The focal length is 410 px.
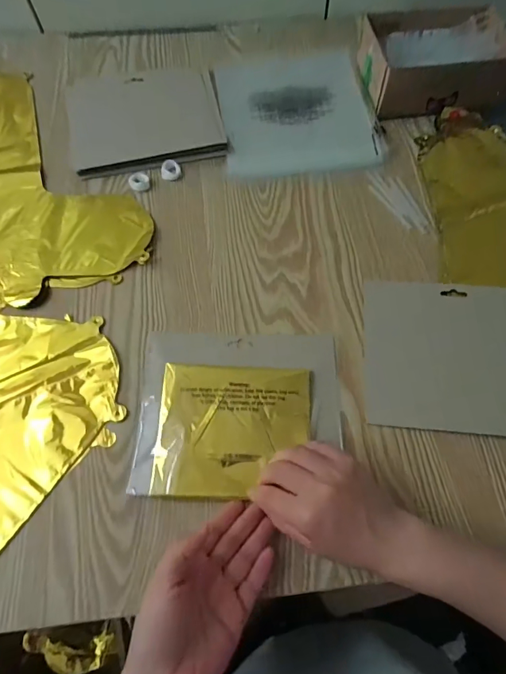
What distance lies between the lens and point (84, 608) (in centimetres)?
33.1

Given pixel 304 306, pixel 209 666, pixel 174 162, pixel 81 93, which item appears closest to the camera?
pixel 209 666

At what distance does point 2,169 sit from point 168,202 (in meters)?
0.24

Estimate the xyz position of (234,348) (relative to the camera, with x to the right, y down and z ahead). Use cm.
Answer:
(-1.9, 1.2, 43.2)

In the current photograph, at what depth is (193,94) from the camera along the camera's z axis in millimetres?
589

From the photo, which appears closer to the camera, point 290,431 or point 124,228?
point 290,431

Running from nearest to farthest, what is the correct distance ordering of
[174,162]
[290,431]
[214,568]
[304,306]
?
[214,568] < [290,431] < [304,306] < [174,162]

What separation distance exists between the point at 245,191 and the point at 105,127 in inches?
8.85

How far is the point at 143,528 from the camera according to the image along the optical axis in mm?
356

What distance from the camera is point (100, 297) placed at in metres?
0.46

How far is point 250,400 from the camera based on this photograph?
0.40 metres

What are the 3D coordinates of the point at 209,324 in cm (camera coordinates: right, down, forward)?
(-4.7, -1.4, 44.5)

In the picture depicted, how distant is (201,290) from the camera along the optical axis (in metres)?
0.46

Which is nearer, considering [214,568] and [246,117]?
[214,568]

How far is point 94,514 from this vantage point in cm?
36.2

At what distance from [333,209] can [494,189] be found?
210mm

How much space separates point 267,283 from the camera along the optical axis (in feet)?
1.52

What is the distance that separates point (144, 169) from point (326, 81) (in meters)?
0.30

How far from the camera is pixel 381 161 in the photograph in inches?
21.09

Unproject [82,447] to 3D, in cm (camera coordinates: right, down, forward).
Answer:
(-16.1, 10.4, 38.8)

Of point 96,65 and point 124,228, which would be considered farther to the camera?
point 96,65

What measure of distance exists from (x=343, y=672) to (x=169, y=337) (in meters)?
0.33

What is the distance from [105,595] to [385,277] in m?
0.41
